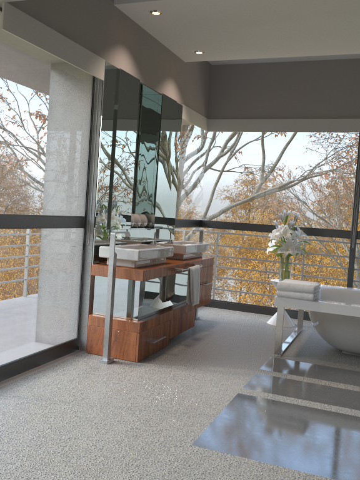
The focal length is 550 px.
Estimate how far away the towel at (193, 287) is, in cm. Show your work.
Endpoints: (194, 265), (192, 305)
Real span ≈ 37.0 cm
Span in the image = √((194 - 192)² + (305 - 265)²) = 40 px
Depth = focal length · real span / span in the image = 550 · 37.0 / 40 = 508.8 cm
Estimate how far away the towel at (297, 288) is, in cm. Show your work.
Endpoints: (274, 286), (320, 291)
Real span ≈ 39.3 cm
Span in the image = √((320 - 274)² + (291 - 286)²) = 46 px
Depth = focal length · real span / span in the image = 550 · 39.3 / 46 = 469.9 cm
